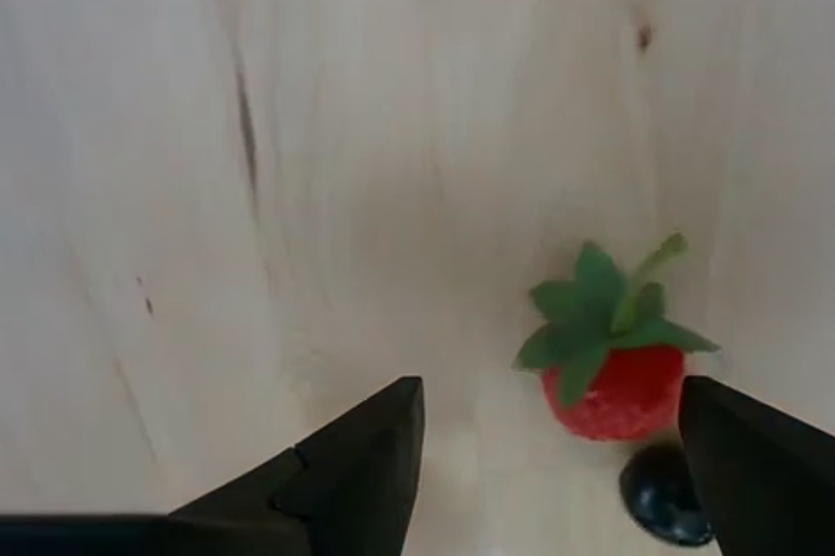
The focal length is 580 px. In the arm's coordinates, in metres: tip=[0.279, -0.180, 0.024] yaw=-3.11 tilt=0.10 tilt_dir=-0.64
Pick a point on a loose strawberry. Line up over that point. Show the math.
Loose strawberry: pixel (617, 374)
Where the gripper would land: (538, 353)
Offset right in the image ≈ 0.017 m
Offset up in the image ≈ -0.001 m
Image right, in the arm's axes = (cos(yaw), sin(yaw)) = (cos(-3.11), sin(-3.11)) = (-1.000, -0.032)
Image up, in the arm's axes = (-sin(yaw), cos(yaw)) = (0.032, -1.000)
Move = offset right × image right + offset up × image up = 0.017 × (-1.000, -0.032) + (-0.001) × (0.032, -1.000) = (-0.017, 0.000) m
New position = tip + move = (0.279, -0.180) + (-0.017, 0.000) = (0.262, -0.180) m
Distance to move = √((-0.017)² + 0.000²) = 0.017 m
Lined up to begin with (within 0.02 m)? 0.017 < 0.02, so yes
